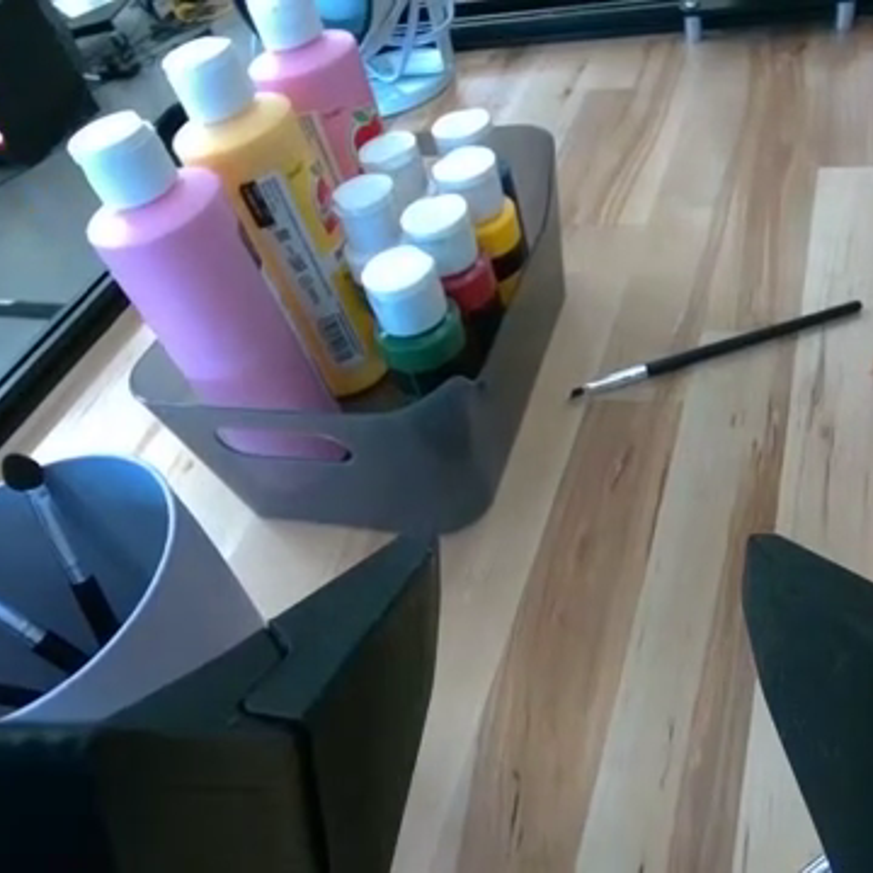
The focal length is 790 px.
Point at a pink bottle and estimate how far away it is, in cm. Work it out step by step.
Pixel: (166, 234)
Edges: (137, 306), (249, 247)
Size in the image = sqrt((249 - 137)**2 + (306 - 247)**2) = 127 px
Physical size ~ 4.5 cm
Distance from the camera = focal length * physical size / size in the image = 790 * 4.5 / 127 = 28.0 cm
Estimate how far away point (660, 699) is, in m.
0.261
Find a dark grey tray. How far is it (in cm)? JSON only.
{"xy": [413, 483], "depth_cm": 30.0}
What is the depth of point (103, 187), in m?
0.255
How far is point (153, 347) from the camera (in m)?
0.311
